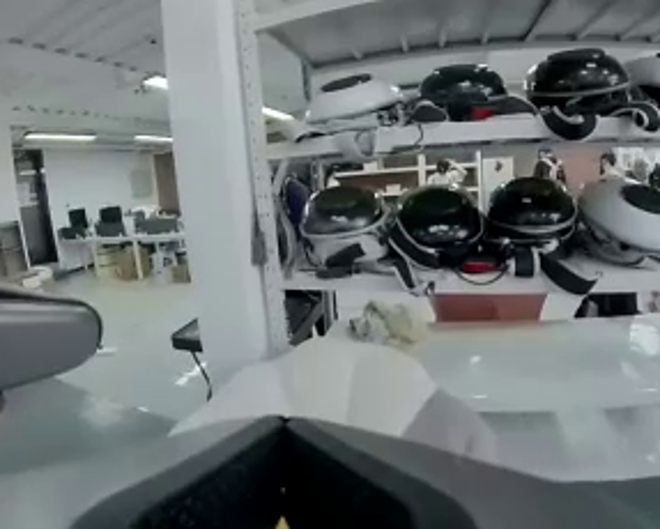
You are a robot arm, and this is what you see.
Which is further into the scene, the point at <40, 307> or the point at <481, 261>? Answer in a sentence. As for the point at <40, 307> and the point at <481, 261>, the farther away is the point at <481, 261>.
Which is closest to the camera between the point at <146, 366> and the point at <456, 240>? Answer in a sentence. Of the point at <146, 366> and the point at <456, 240>, the shallower in depth is the point at <456, 240>.
Quick one: depth of the point at <403, 127>? No need to be exact. Answer in a sentence. The point at <403, 127> sits 89 cm from the camera.
Does the camera see the point at <256, 265> from a shorter distance than the point at <24, 93>? (yes/no) Yes.
Not the pixel distance, the real one: how far is the point at <403, 127> from the point at <481, 261>? No need to be exact. Answer in a sentence. distance from the point at <403, 127> to the point at <481, 261> is roughly 42 cm
